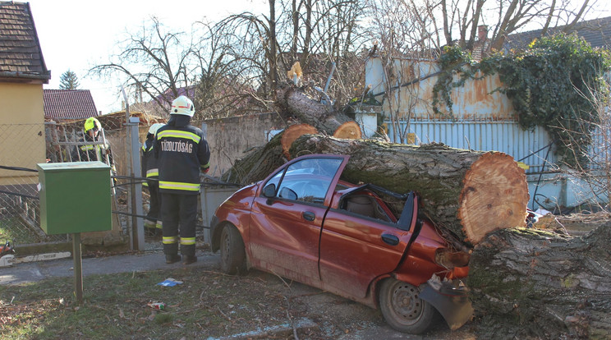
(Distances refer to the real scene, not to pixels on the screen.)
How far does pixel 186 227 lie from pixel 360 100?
4.57 metres

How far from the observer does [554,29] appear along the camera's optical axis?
54.3ft

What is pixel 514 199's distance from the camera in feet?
14.1

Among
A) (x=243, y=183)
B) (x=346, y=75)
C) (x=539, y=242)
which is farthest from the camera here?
(x=346, y=75)

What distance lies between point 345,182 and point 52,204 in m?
2.61

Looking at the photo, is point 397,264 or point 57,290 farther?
point 57,290

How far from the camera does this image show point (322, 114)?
8.47 meters

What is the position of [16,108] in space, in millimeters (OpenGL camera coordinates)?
(-6219, 1318, -11117)

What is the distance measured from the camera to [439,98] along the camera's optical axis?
10.1 metres

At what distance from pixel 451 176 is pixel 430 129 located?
5902 millimetres

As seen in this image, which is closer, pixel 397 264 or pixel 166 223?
pixel 397 264

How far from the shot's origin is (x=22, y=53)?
11602 mm

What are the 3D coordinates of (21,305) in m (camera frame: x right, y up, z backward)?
(-2.58, -1.24, -4.70)

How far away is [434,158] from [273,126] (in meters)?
6.45

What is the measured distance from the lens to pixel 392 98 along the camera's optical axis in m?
9.76

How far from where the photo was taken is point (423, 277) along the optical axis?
13.0 ft

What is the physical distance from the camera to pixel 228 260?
5.80 meters

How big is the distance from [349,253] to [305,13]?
40.1ft

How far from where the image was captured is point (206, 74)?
55.2 feet

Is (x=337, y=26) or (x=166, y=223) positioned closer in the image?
(x=166, y=223)

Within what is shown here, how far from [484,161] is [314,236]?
1654mm

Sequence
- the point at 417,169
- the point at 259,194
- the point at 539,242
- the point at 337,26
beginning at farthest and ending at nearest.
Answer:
the point at 337,26, the point at 259,194, the point at 417,169, the point at 539,242

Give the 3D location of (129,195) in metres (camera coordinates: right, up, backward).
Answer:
(-2.49, -0.37, -7.30)
